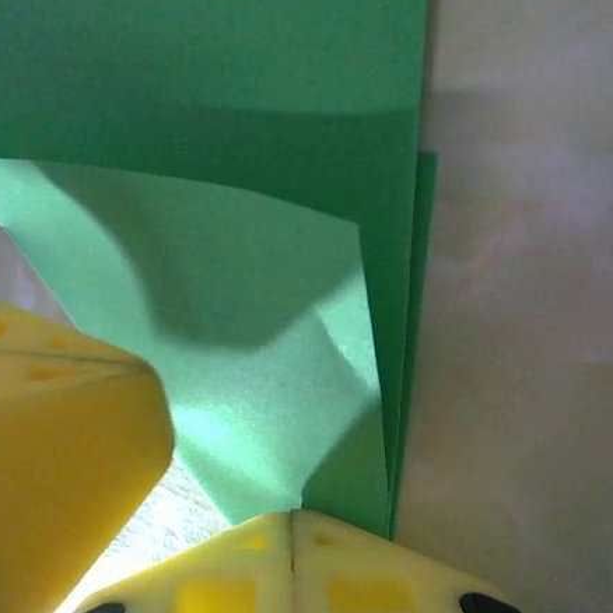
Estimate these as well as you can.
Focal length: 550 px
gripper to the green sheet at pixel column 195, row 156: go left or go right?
left
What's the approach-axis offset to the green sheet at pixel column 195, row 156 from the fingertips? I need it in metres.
~0.012 metres
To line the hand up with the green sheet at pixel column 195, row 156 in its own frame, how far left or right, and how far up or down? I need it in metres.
left: 0.014 metres / up: 0.061 metres
